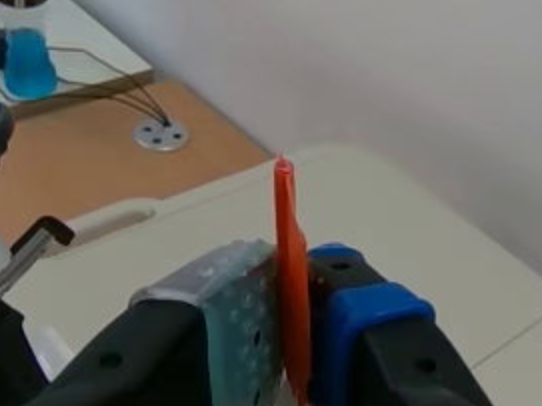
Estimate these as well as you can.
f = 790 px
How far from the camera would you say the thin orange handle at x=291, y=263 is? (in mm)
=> ~118 mm
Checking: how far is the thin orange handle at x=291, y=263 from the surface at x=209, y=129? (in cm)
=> ~103.5 cm
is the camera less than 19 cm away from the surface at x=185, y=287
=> yes
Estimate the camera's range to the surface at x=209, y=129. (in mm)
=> ~1144 mm
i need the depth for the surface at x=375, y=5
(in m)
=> ~0.835 m
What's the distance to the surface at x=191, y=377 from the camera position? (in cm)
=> ~9.8 cm
